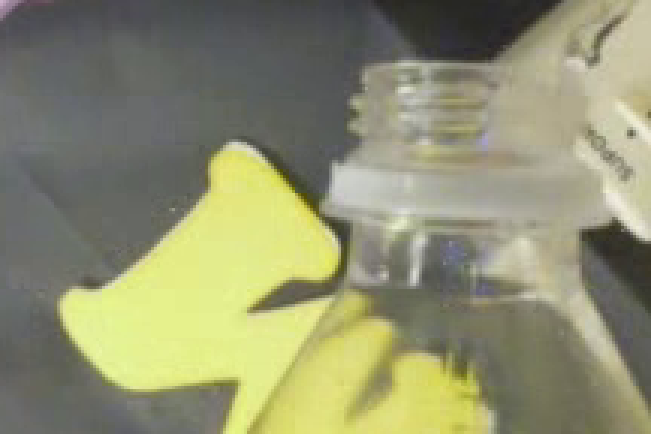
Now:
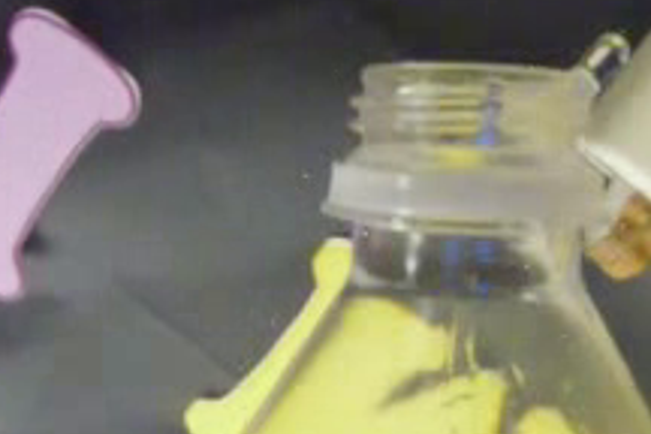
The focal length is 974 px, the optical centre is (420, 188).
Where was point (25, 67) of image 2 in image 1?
out of view
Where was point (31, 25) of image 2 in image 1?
out of view
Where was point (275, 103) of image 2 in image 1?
out of view
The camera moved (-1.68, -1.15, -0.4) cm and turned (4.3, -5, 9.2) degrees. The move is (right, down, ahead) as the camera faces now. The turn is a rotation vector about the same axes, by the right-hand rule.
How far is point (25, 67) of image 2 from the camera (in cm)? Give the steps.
Same point in image 1: out of view, so can't triangulate
Depth by eye ≈ 82.9 cm
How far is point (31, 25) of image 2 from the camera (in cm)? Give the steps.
Same point in image 1: out of view, so can't triangulate
Depth by eye ≈ 82.1 cm
